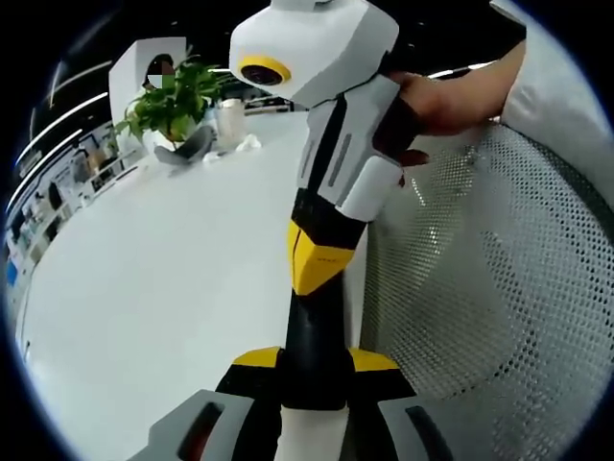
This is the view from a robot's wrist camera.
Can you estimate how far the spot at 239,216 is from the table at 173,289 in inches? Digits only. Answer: 4.7
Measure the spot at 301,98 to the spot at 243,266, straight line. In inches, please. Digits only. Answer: 5.8
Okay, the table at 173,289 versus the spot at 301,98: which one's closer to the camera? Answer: spot at 301,98
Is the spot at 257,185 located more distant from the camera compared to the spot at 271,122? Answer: no
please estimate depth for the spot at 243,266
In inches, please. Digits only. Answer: 7.0
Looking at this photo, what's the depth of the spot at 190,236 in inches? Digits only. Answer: 8.2
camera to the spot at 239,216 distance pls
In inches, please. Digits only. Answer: 9.3
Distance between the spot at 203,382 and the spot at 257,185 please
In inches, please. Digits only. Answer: 10.6
